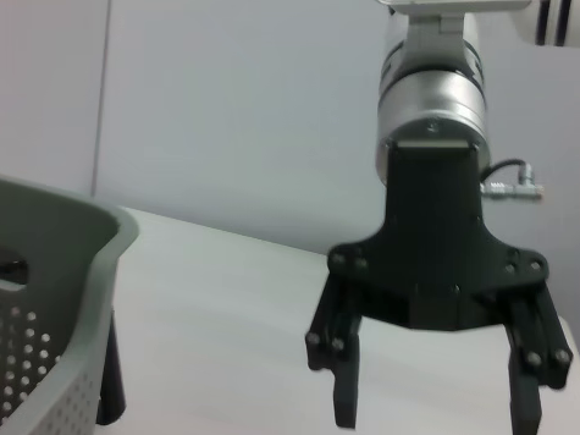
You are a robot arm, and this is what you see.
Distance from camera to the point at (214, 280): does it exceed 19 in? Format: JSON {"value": true}
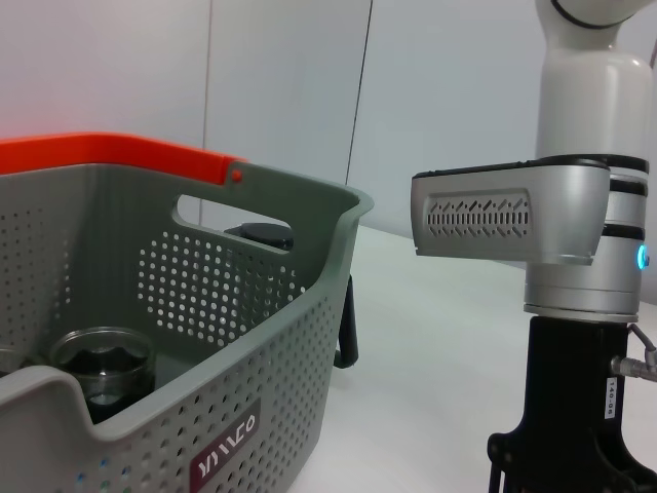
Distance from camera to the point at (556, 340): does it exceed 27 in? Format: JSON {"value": false}
